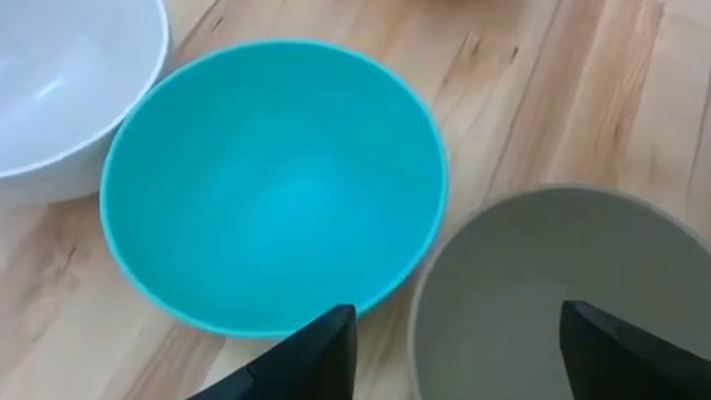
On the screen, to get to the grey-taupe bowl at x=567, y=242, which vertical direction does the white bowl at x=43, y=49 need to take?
down
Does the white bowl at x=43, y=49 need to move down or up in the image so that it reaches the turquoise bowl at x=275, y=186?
down
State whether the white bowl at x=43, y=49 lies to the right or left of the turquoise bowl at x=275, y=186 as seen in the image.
left
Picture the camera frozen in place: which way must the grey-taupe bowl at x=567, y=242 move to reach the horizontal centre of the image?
left
